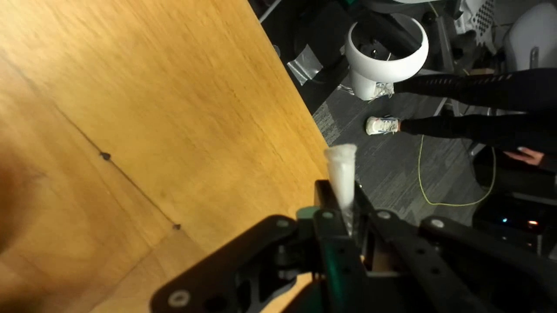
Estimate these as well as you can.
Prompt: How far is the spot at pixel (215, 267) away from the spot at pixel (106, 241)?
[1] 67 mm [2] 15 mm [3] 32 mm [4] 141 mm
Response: 4

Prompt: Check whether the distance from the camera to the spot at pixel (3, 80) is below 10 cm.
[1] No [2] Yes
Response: 1

